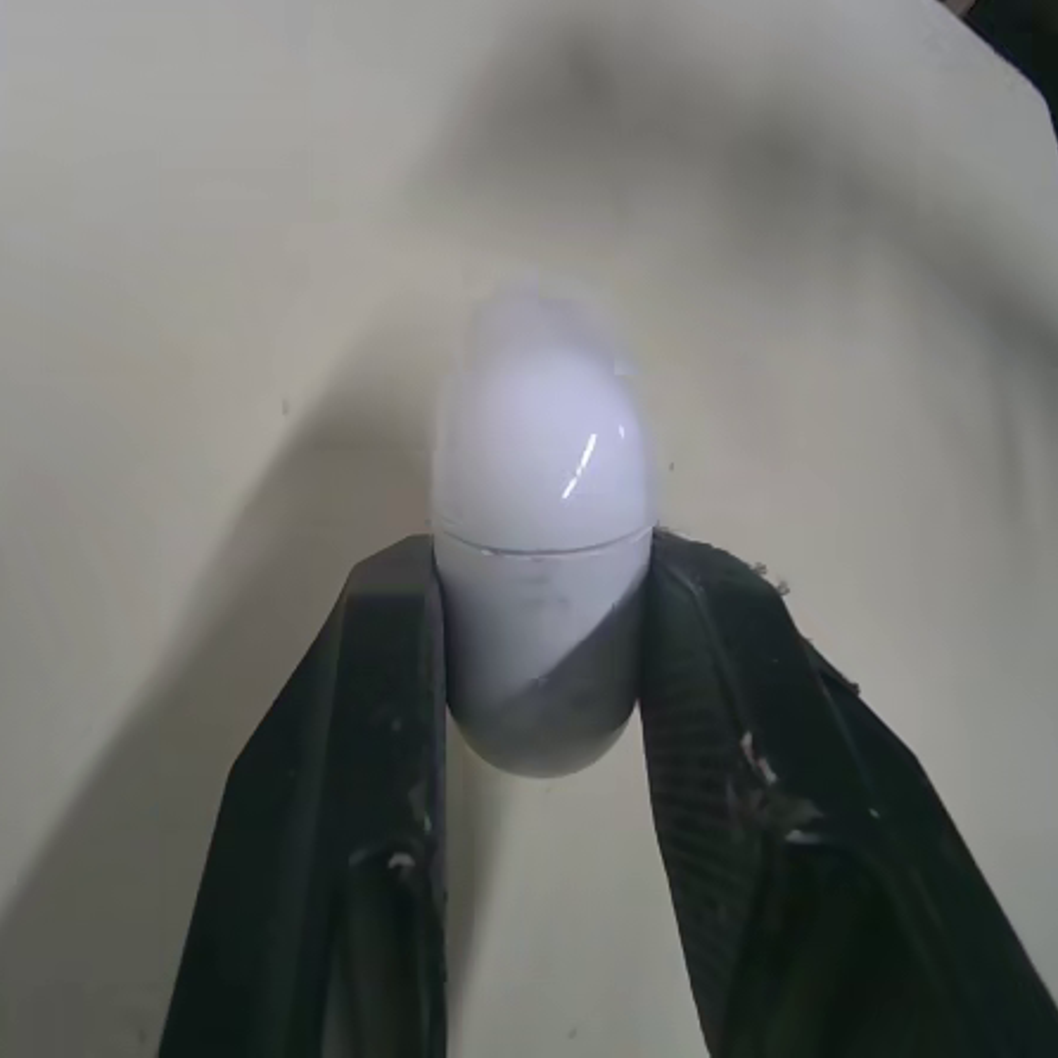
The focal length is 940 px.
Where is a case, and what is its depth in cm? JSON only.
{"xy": [539, 572], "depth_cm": 7.7}
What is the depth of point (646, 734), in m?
0.081
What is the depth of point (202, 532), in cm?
12.0
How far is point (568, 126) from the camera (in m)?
0.237
